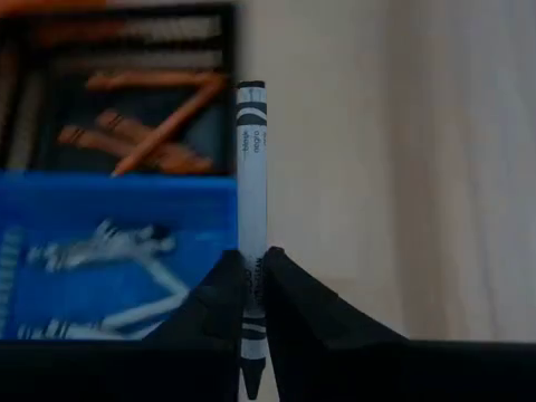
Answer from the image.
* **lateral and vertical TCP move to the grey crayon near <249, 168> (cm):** 0.2 to the left; 3.0 up
